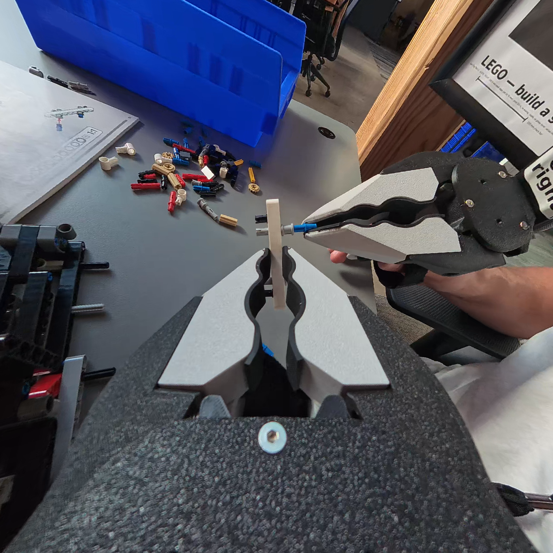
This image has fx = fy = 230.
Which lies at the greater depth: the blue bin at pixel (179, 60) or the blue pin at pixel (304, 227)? the blue bin
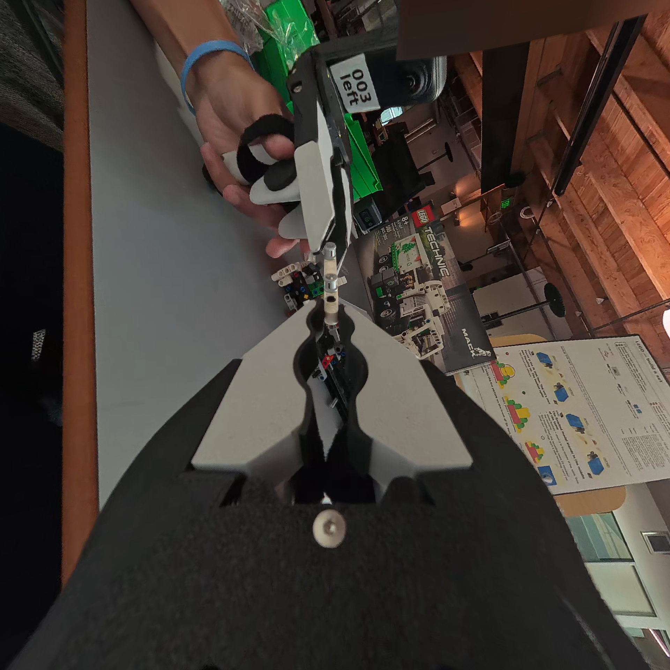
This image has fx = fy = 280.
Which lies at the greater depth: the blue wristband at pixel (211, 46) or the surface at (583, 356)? the surface at (583, 356)
